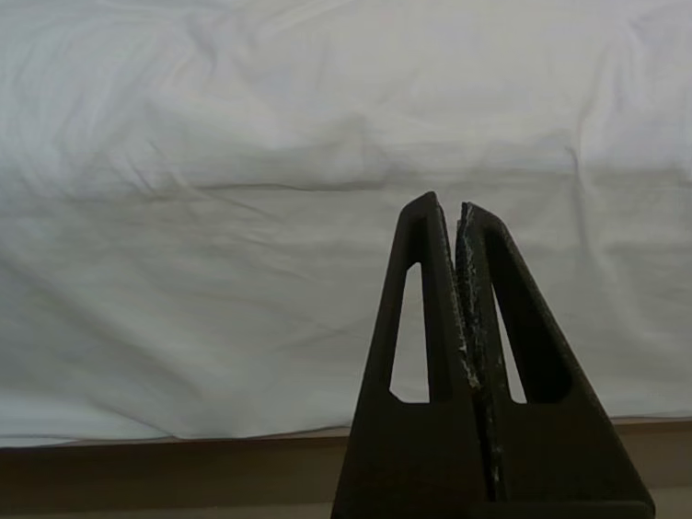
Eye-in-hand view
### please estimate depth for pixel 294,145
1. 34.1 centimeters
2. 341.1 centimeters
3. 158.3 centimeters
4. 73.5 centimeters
1

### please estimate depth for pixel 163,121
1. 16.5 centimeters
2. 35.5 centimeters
2

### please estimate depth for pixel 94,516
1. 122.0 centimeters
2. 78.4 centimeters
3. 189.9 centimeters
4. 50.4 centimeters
2

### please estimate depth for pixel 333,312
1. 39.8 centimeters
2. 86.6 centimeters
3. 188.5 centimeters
1

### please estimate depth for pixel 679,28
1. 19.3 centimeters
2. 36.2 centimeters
2

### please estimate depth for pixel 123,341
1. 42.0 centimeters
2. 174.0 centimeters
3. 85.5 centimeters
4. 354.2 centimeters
1

